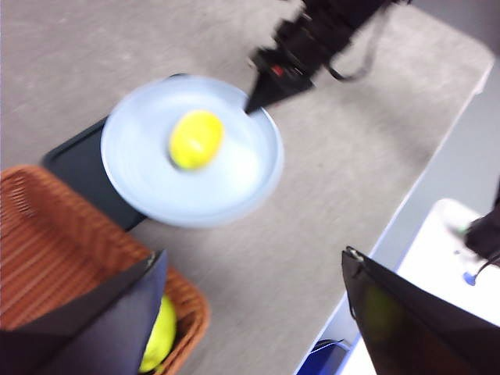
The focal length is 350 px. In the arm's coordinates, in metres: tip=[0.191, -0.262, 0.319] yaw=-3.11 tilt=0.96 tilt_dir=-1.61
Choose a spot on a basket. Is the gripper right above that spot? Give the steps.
Basket: at (61, 248)
Where the gripper would land: below the picture
Error right in the picture ~ -0.204 m
Error up in the picture ~ 0.137 m
Picture right, in the arm's axes = (cos(yaw), sin(yaw)) = (cos(-3.11), sin(-3.11)) = (-1.000, -0.032)
Picture up, in the arm's axes = (-sin(yaw), cos(yaw)) = (0.032, -1.000)
Move = error right * picture right + error up * picture up = -0.204 * (-1.000, -0.032) + 0.137 * (0.032, -1.000) = (0.208, -0.130) m
Target = tip + move = (0.191, -0.262) + (0.208, -0.130) = (0.399, -0.392) m
Length of the move = sqrt(0.208**2 + (-0.130)**2) = 0.245 m
Lined up (within 0.02 m)? 0.245 >= 0.02, so no
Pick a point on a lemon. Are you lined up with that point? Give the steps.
Lemon: at (197, 136)
Where the gripper would land: below the picture
Error right in the picture ~ -0.050 m
Error up in the picture ~ 0.244 m
Picture right, in the arm's axes = (cos(yaw), sin(yaw)) = (cos(-3.11), sin(-3.11)) = (-1.000, -0.032)
Picture up, in the arm's axes = (-sin(yaw), cos(yaw)) = (0.032, -1.000)
Move = error right * picture right + error up * picture up = -0.050 * (-1.000, -0.032) + 0.244 * (0.032, -1.000) = (0.058, -0.242) m
Target = tip + move = (0.191, -0.262) + (0.058, -0.242) = (0.249, -0.504) m
Length of the move = sqrt(0.058**2 + (-0.242)**2) = 0.249 m
Lined up (within 0.02 m)? 0.249 >= 0.02, so no
